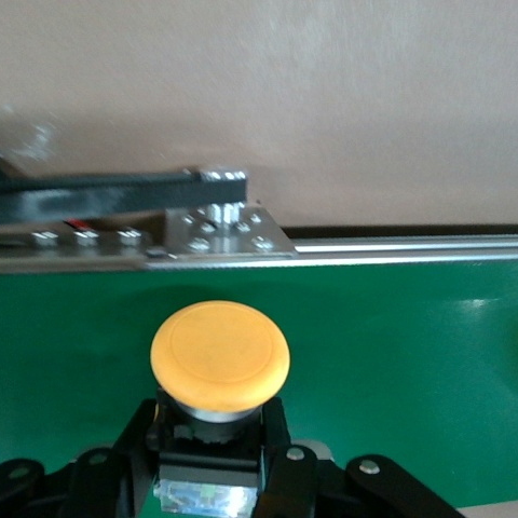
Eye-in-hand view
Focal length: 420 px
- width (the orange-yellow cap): 1.6 in
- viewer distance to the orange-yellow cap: 4.8 in
